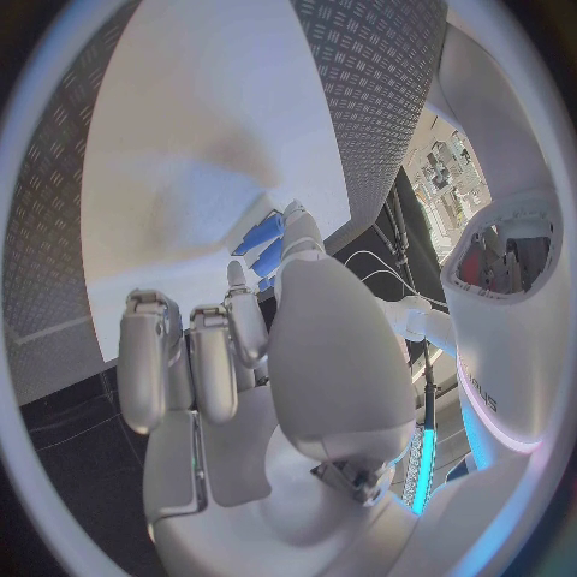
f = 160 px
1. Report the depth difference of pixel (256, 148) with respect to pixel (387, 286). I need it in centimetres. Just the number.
-80.6
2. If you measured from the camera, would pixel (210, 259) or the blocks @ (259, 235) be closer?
blocks @ (259, 235)
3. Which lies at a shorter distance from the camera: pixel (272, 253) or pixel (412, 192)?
pixel (272, 253)
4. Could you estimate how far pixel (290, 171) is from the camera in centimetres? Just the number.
11.6
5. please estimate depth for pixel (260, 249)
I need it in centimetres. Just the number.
15.8
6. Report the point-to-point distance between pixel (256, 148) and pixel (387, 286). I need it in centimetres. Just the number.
105.3
